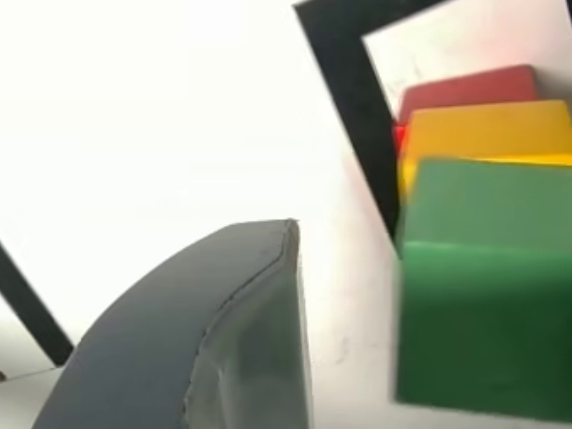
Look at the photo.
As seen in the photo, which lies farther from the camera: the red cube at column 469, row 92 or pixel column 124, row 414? The red cube at column 469, row 92, by depth.
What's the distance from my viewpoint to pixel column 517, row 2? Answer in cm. I'd say 21.0 cm.
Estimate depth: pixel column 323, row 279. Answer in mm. Maybe 271 mm.
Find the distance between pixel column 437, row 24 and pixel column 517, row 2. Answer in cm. 2.5 cm or so.
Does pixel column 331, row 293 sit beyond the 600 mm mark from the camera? no
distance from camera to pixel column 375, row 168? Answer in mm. 245 mm.
